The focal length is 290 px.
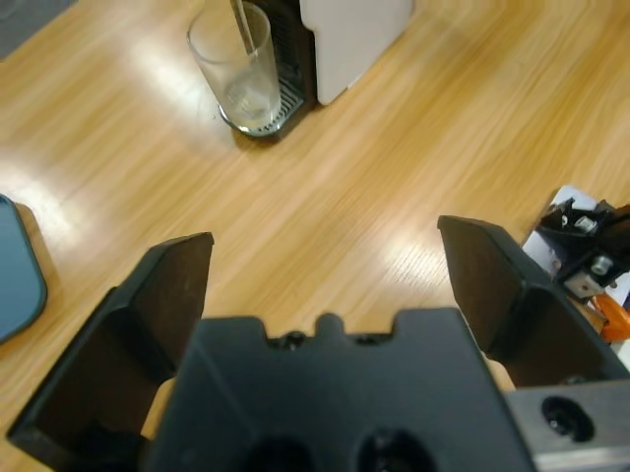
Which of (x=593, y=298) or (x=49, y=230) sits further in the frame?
(x=49, y=230)

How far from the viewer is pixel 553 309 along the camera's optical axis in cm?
7.1

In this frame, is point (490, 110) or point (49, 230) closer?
point (49, 230)

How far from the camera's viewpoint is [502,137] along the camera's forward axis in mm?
347

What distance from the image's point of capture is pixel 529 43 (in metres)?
0.384

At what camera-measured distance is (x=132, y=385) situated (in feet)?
0.257

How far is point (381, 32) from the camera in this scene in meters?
0.343

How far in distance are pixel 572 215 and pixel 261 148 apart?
338 millimetres

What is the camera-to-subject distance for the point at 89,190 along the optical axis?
332 mm

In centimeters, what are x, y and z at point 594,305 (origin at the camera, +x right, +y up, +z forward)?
(27.0, -5.0, 28.4)

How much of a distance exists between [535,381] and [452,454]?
5.5 centimetres

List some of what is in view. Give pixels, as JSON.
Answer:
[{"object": "glass", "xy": [241, 64]}]

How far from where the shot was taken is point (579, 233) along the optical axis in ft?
0.919

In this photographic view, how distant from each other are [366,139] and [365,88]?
0.073 meters

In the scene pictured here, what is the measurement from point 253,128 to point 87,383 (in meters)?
0.309

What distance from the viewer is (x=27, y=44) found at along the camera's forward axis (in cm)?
39.2

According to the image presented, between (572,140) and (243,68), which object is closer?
(243,68)

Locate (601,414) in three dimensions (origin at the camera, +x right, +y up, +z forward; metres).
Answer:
(0.046, -0.026, 0.046)
